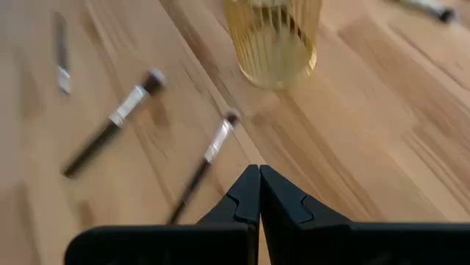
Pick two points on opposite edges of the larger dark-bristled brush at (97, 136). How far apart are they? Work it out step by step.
True size ≈ 14.6 cm
Edge pixels: (63, 171), (161, 73)
Size in the image = √((161 - 63)² + (171 - 73)²) = 139 px
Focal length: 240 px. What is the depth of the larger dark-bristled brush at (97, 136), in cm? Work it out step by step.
Depth = focal length × true size / size in the image = 240 × 14.6 / 139 = 25.2 cm
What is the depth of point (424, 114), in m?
0.202
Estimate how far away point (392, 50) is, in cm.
22.7
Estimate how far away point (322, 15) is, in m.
0.256
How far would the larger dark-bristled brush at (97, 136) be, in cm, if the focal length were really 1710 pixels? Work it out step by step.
Depth = focal length × true size / size in the image = 1710 × 14.6 / 139 = 179.6 cm
